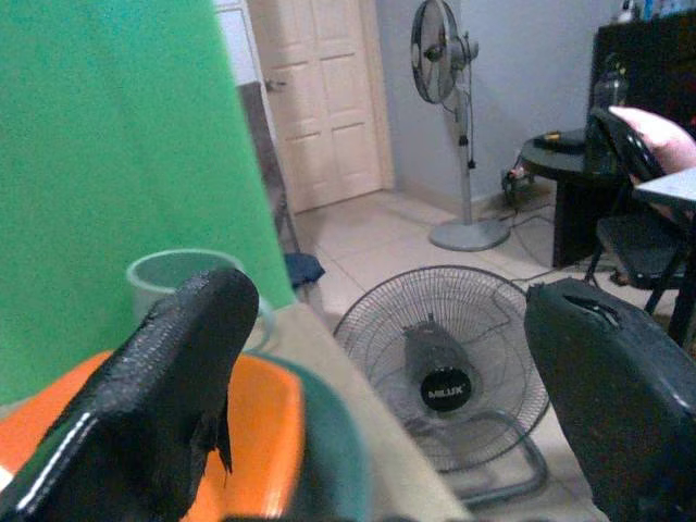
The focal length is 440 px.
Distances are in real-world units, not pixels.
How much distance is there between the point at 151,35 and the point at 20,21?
0.248 ft

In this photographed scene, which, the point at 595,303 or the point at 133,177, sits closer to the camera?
the point at 595,303

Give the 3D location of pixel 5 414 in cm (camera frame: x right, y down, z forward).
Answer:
(-26.9, 11.9, 34.3)

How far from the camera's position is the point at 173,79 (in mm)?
319

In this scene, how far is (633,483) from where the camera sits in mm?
66

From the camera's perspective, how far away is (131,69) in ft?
1.009

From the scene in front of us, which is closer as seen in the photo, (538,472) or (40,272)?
(40,272)

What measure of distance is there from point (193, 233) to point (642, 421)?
348 millimetres

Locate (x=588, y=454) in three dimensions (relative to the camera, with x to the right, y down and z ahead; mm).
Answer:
(41, 33, 77)

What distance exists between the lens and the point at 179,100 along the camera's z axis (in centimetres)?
32.5

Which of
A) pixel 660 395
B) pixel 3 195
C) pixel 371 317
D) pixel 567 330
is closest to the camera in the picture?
pixel 660 395

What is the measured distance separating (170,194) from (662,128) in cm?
104.7

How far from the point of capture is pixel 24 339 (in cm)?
34.3

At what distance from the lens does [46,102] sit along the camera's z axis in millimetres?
298

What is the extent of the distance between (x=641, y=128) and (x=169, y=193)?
1031mm

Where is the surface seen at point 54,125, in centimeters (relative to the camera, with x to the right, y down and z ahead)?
(-20.6, -9.5, 30.4)

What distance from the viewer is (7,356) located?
13.49 inches

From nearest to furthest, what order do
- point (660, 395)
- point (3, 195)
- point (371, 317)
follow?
1. point (660, 395)
2. point (3, 195)
3. point (371, 317)

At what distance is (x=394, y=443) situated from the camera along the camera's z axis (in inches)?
10.87

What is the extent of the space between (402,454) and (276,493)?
10.5 cm

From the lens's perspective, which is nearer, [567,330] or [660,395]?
[660,395]

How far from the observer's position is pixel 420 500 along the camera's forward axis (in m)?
0.238

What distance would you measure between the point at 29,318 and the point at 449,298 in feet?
2.246
